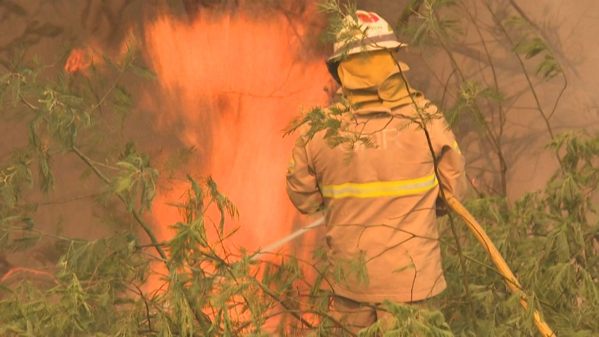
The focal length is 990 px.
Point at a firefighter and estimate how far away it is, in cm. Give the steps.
Position in the image: (380, 181)
Opposite edges: (372, 13), (382, 318)
Size in pixels = √((382 − 372)² + (318 − 13)²) = 305 px
Physical size ≈ 107.1 cm
Depth = focal length × physical size / size in pixels = 990 × 107.1 / 305 = 347.6 cm
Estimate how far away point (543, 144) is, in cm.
441.8
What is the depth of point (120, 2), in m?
4.00
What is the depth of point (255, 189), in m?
4.50
